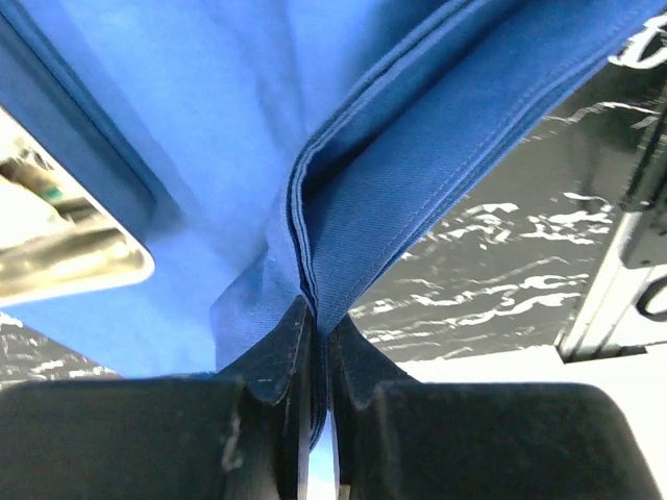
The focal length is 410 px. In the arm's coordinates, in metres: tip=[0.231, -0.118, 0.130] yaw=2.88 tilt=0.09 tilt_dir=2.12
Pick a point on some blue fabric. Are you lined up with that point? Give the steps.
Blue fabric: pixel (304, 91)
Going straight down, the gripper lands at: (309, 121)
Offset right in the picture ≈ -0.002 m
Offset up in the picture ≈ 0.017 m
Picture right, in the arm's axes = (cos(yaw), sin(yaw)) = (cos(2.88), sin(2.88)) = (-0.966, 0.259)
Picture up, in the arm's axes = (-sin(yaw), cos(yaw)) = (-0.259, -0.966)
Move = offset right * picture right + offset up * picture up = -0.002 * (-0.966, 0.259) + 0.017 * (-0.259, -0.966) = (-0.002, -0.017) m
Target = tip + move = (0.231, -0.118) + (-0.002, -0.017) = (0.229, -0.135) m
Distance to move = sqrt((-0.002)^2 + (-0.017)^2) = 0.017 m
Lined up (within 0.02 m)? 0.017 < 0.02, so yes
